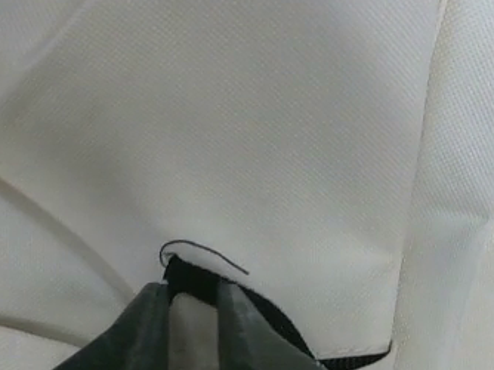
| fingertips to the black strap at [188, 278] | 0.8 cm |
